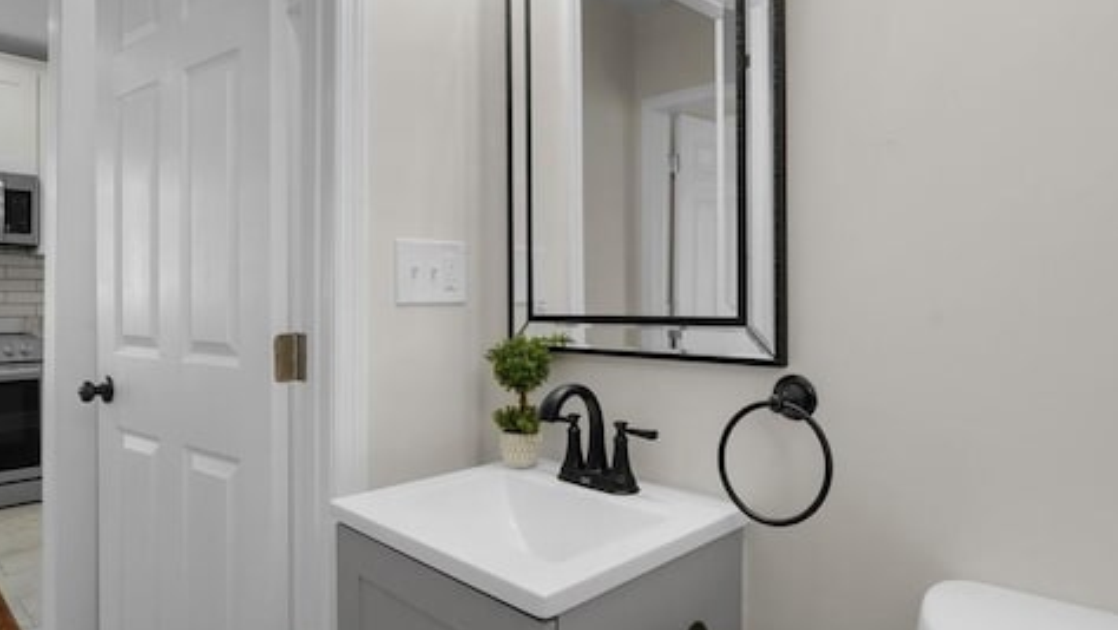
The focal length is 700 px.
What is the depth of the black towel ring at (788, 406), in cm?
98.3
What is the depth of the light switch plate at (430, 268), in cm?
137.9
